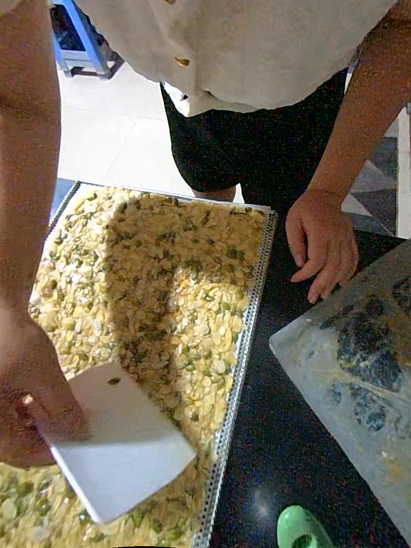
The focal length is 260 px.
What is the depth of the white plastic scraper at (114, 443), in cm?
22.1
